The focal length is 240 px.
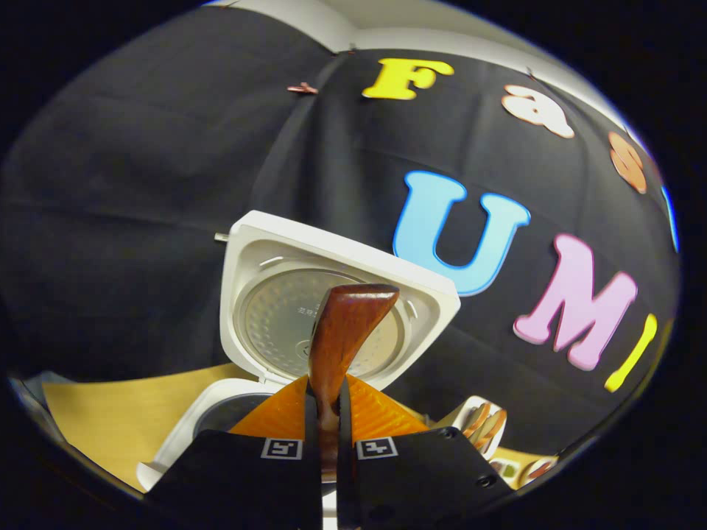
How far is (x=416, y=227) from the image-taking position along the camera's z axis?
58.3 centimetres

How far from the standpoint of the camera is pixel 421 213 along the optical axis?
57.7 centimetres

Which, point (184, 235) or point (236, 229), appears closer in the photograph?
point (236, 229)

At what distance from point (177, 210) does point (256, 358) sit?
746 mm

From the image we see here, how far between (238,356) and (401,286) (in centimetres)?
24.4

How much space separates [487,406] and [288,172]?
0.817 m

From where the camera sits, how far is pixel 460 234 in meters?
0.556

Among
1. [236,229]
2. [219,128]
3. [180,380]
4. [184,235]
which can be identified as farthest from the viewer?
[184,235]

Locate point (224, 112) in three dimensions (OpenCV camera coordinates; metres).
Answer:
(-0.431, -0.629, 0.573)

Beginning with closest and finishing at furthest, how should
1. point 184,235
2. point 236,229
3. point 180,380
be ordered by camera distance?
point 236,229, point 180,380, point 184,235

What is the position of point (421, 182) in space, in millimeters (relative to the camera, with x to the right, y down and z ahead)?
(183, -244, 566)

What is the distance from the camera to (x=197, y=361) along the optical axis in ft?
2.482

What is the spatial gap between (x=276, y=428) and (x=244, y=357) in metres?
0.249

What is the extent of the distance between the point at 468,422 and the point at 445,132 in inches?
30.82

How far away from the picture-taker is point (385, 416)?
0.276 ft

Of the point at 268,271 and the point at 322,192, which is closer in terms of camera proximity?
the point at 268,271

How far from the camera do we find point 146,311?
602 mm

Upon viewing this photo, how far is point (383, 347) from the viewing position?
0.834 feet

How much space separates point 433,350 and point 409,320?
422 millimetres

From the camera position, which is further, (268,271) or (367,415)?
(268,271)

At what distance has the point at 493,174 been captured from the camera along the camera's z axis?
520 millimetres

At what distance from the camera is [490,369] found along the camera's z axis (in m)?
0.494

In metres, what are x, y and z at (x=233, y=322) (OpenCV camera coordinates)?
(-0.147, 0.081, 0.258)
